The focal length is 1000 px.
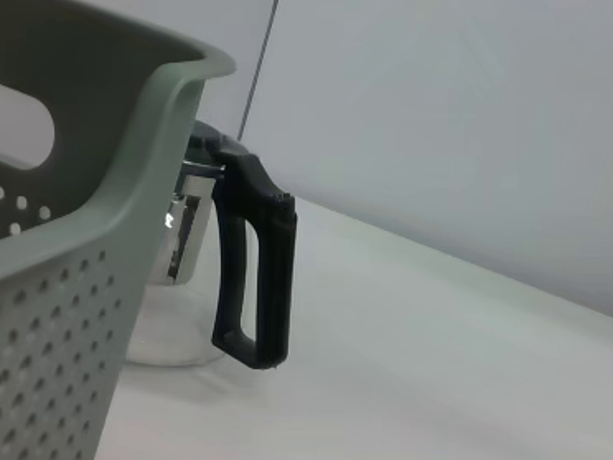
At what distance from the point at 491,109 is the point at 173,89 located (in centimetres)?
65.0

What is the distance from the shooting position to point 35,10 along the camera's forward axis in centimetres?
34.5

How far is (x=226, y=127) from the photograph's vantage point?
947 millimetres

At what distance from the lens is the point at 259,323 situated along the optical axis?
0.516m

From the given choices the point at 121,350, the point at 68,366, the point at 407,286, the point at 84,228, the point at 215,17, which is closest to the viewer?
the point at 84,228

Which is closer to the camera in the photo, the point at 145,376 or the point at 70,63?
the point at 70,63

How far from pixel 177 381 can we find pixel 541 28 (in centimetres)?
48.4

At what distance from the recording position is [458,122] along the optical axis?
2.898ft

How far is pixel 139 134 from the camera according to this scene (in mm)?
255

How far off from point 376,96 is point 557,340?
28.1cm

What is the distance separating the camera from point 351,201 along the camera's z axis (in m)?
0.931

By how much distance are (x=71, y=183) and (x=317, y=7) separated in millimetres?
588

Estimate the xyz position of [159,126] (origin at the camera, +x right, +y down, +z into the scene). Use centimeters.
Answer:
(-3.7, -2.6, 25.4)

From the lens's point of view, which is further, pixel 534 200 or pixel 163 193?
pixel 534 200

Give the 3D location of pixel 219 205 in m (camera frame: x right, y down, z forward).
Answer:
(-0.044, -0.013, 0.515)

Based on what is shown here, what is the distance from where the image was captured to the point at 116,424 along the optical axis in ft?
1.543

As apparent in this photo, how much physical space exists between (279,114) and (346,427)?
461mm

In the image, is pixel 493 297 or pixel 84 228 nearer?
pixel 84 228

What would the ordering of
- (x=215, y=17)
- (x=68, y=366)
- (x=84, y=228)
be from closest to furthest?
(x=84, y=228)
(x=68, y=366)
(x=215, y=17)

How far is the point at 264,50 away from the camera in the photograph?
92.4cm

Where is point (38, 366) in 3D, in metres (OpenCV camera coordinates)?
(-0.067, 0.034, 0.255)

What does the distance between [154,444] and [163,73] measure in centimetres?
24.7

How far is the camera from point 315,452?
1.624 ft
